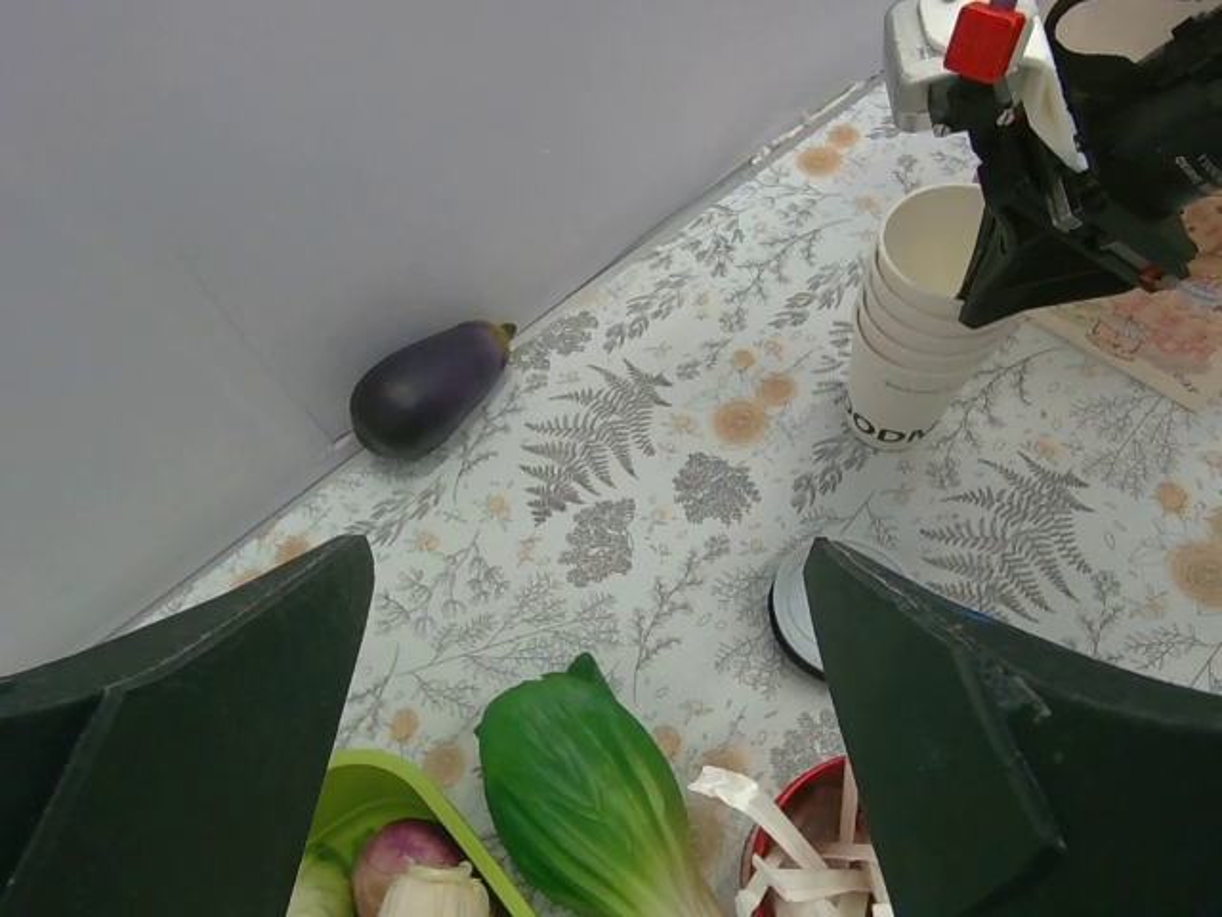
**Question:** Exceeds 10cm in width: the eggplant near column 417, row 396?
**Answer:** No

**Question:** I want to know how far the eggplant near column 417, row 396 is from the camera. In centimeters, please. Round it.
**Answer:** 54cm

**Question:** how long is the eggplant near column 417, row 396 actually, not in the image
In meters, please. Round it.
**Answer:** 0.13m

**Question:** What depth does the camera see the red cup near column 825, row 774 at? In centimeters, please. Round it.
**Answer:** 32cm

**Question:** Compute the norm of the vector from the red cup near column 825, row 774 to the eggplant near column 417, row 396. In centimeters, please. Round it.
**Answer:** 37cm

